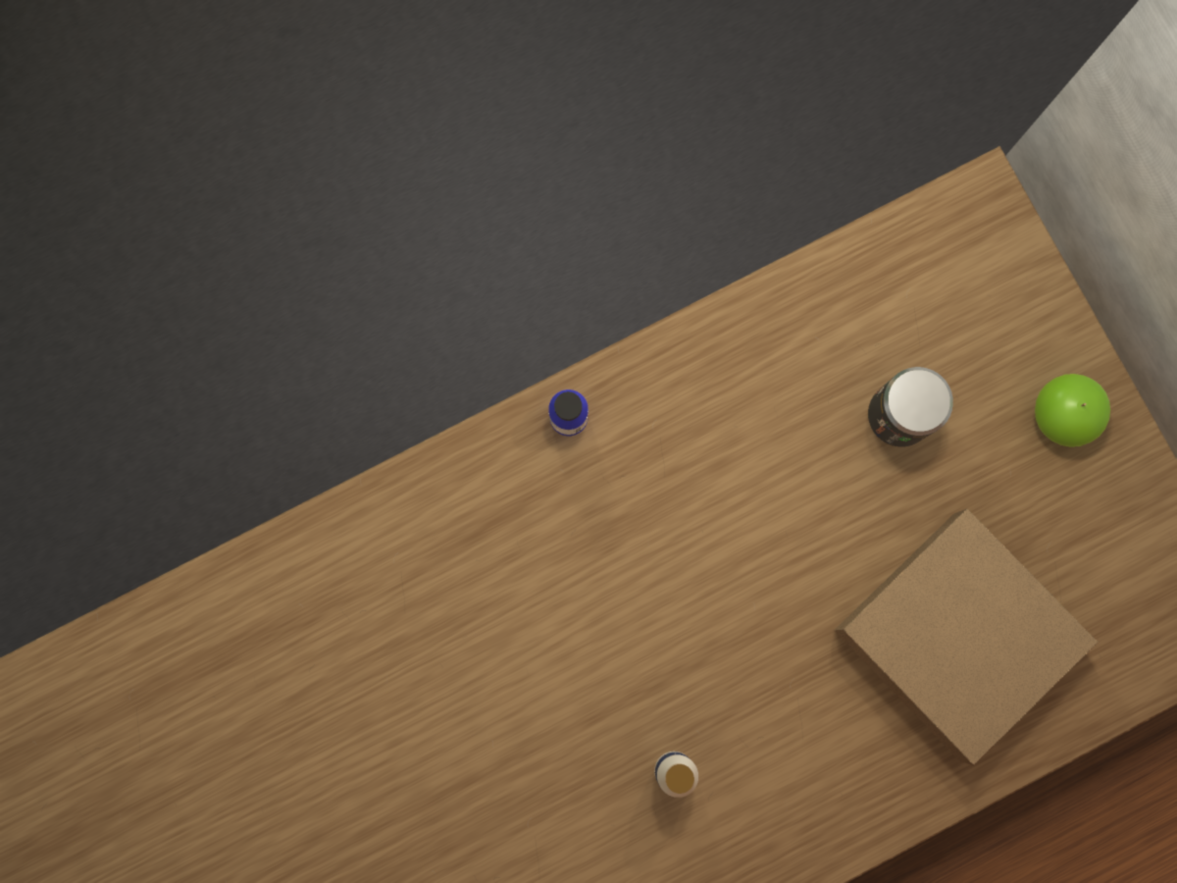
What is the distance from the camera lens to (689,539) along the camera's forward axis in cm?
188.4

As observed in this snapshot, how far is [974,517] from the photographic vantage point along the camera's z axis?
1.820m

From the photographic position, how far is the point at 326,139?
2.762 metres

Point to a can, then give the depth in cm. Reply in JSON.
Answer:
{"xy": [910, 407], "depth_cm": 179.2}

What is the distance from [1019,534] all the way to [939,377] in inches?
8.76

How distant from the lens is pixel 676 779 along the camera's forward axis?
1.743 m

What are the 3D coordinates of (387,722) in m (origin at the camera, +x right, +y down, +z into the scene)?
(-0.221, 0.310, 1.858)

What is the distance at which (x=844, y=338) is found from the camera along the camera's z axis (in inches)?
75.30

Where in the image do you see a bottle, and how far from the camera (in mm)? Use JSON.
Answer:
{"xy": [568, 412], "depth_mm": 1809}

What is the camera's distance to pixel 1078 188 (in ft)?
6.381

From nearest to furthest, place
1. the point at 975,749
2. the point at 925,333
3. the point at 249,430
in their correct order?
the point at 975,749, the point at 925,333, the point at 249,430

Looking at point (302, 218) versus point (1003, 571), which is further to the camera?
point (302, 218)

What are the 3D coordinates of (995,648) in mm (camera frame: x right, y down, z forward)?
(435, 221, 1803)

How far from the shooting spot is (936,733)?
1.836m

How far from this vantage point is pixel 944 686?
1.798 meters

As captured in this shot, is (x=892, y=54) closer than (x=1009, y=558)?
No

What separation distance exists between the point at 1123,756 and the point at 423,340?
1286mm

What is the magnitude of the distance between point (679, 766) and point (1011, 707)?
36.5 centimetres

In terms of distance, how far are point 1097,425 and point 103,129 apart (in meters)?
1.711
